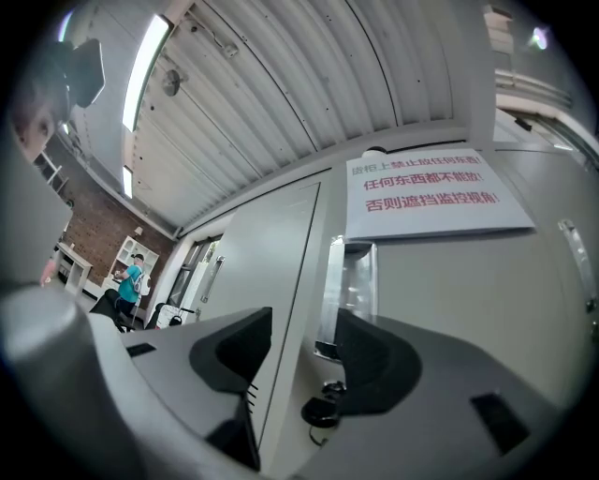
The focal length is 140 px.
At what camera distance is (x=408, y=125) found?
76.5 cm

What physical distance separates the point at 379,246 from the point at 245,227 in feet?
0.906

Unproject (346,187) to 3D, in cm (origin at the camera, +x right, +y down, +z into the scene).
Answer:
(6.9, -8.2, 20.5)

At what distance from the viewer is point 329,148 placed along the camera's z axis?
43.66 inches

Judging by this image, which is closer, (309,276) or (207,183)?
(309,276)

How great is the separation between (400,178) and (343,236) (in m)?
0.115

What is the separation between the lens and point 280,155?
51.44 inches

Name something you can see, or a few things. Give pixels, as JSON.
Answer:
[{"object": "white paper notice", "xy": [431, 192]}, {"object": "dark key", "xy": [323, 411]}]

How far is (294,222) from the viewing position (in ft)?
0.739

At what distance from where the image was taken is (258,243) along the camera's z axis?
0.813ft

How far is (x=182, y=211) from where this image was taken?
264.2 cm

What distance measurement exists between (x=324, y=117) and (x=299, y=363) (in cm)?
138.7

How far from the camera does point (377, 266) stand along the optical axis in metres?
0.123

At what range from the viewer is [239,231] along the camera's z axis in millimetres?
323

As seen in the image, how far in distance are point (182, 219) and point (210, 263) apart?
3.934 meters

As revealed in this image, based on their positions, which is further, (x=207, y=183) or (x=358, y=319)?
(x=207, y=183)

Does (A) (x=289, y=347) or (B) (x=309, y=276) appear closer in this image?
(A) (x=289, y=347)

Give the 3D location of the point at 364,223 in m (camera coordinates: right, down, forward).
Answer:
(0.072, -0.019, 0.153)
